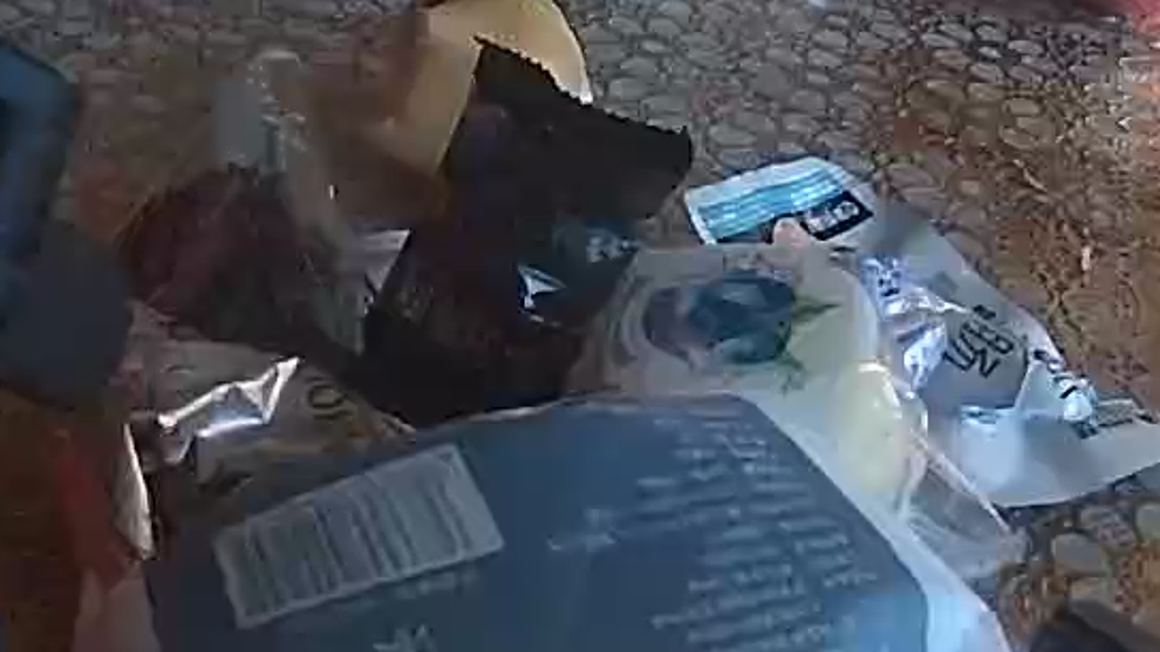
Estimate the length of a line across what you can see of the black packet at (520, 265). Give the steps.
True span ≈ 3.5 cm
Edges: (426, 219), (604, 306)
Span in pixels = √((604 - 426)² + (306 - 219)²) = 198 px
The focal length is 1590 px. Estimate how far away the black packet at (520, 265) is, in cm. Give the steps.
Distance from the camera = focal length · true span / span in pixels = 1590 · 3.5 / 198 = 28.1 cm
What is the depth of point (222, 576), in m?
0.183
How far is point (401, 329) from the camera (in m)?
0.284
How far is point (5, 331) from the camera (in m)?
0.107
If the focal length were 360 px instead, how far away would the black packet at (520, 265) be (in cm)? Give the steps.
Distance from the camera = focal length · true span / span in pixels = 360 · 3.5 / 198 = 6.4 cm
